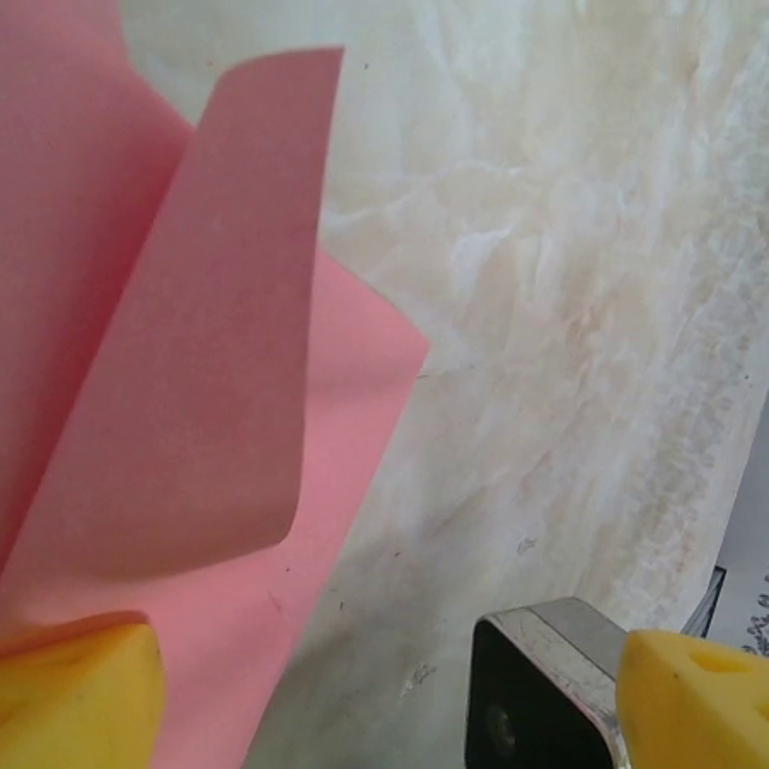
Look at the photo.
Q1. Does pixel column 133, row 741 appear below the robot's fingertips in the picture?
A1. Yes.

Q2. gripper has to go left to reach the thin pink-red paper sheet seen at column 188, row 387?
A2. Yes.

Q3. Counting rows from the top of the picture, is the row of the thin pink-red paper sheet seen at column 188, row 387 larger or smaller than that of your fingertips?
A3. Smaller.

